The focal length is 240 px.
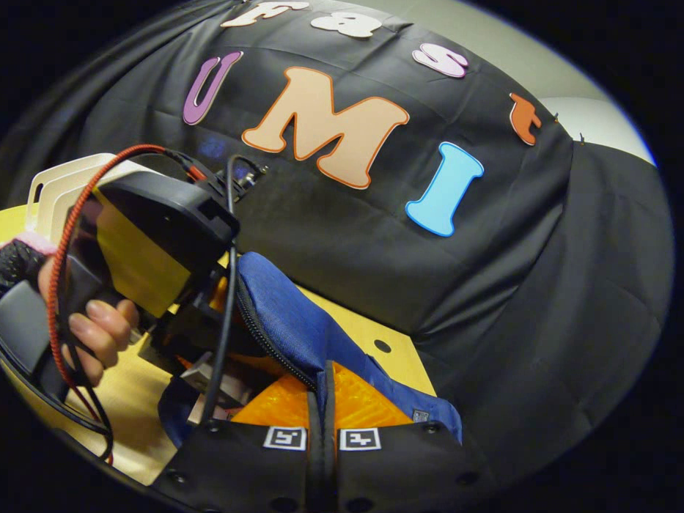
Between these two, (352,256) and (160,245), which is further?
(352,256)

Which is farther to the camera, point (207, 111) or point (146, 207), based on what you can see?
point (207, 111)

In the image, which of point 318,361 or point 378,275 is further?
point 378,275

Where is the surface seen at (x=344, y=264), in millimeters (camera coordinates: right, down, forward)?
(8, 26, 629)

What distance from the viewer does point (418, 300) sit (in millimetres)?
669

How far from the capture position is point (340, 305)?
66.6 centimetres

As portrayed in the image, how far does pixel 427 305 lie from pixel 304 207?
0.487 metres

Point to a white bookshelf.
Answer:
(65,185)

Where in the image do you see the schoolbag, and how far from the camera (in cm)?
(288,316), 12.6 cm

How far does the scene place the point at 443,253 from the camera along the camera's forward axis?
62.9 cm

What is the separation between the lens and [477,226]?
607mm

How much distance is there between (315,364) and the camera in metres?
0.107

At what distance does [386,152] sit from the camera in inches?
21.29

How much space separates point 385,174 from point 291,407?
0.590m

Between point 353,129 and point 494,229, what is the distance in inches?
20.31

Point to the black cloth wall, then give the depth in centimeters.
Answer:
[515,287], 64.9 centimeters

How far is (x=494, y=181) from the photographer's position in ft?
1.874

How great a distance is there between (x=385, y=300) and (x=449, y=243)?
0.865 feet

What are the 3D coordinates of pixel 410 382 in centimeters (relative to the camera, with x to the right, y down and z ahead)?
(15.5, 30.7, 42.5)

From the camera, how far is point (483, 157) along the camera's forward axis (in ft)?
1.814
